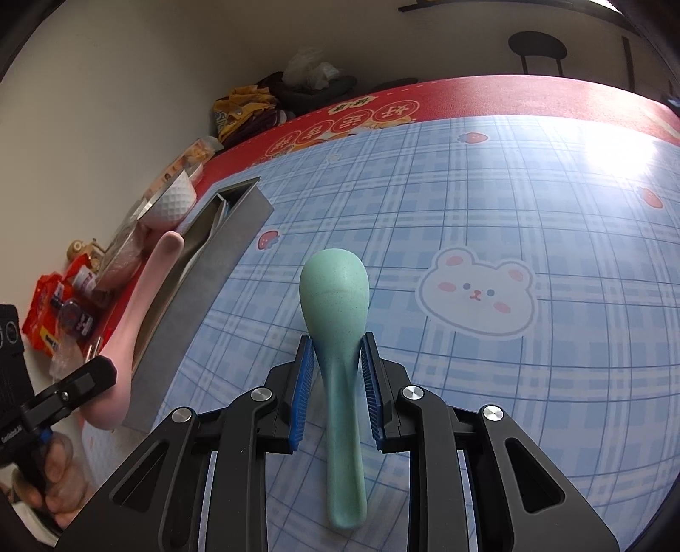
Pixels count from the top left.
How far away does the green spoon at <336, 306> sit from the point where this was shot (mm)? 123 millimeters
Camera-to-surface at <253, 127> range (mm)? 715 millimeters
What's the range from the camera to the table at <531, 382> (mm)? 85 millimeters
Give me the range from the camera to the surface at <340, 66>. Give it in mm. 884 millimeters
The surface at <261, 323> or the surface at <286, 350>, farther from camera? the surface at <261, 323>
